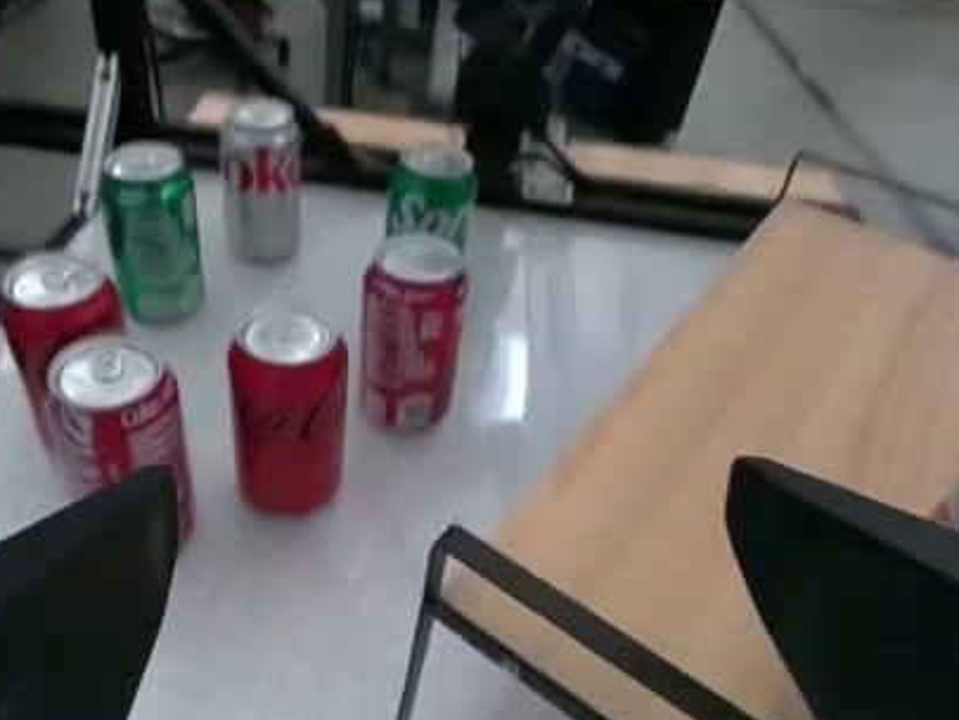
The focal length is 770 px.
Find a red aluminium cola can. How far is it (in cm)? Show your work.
Location: (114, 391)
Endpoints: (55, 448), (182, 431)
Size in pixels = √((182 − 55)² + (448 − 431)²) = 128 px
Physical size ≈ 6.0 cm
Depth = focal length × physical size ÷ size in pixels = 770 × 6.0 ÷ 128 = 36.1 cm
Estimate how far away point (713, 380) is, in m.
0.355
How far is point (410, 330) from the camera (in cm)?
46.2
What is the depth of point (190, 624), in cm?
40.6
